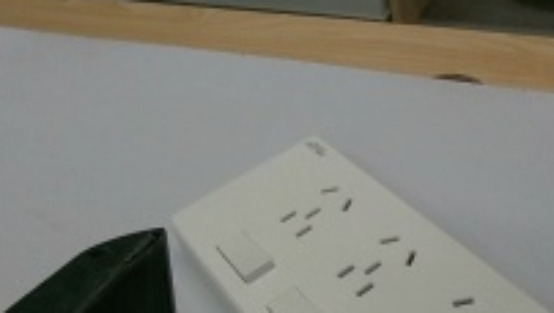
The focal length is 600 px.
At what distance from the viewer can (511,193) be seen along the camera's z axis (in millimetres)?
278

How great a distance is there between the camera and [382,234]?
245 millimetres

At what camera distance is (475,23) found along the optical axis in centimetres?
164.1

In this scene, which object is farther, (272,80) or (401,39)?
(401,39)

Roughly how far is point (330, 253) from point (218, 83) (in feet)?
0.676

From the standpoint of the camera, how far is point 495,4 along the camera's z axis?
170.7 cm

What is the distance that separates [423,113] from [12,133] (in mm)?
270

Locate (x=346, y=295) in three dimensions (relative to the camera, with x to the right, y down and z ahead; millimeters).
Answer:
(27, 53, 226)

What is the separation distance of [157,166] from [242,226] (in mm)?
110

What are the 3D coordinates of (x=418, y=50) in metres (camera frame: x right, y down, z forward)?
(0.105, -0.078, 0.439)

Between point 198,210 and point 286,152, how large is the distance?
5.2 cm

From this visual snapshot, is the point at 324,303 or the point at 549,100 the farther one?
the point at 549,100

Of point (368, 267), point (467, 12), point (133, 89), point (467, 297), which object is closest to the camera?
point (467, 297)

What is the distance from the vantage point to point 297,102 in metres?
0.382

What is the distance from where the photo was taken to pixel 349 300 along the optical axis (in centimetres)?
22.4

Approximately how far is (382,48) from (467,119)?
0.456 ft

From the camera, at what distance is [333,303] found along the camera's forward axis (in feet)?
0.736

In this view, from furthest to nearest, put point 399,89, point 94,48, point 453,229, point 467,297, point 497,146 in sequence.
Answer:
point 94,48 > point 399,89 > point 497,146 > point 453,229 > point 467,297

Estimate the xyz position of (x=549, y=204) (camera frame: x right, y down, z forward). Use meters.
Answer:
(0.130, 0.022, 0.266)

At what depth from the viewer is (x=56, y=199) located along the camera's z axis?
0.362m

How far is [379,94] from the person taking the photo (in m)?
0.369

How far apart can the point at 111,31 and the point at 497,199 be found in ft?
1.339

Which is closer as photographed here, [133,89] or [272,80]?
[272,80]
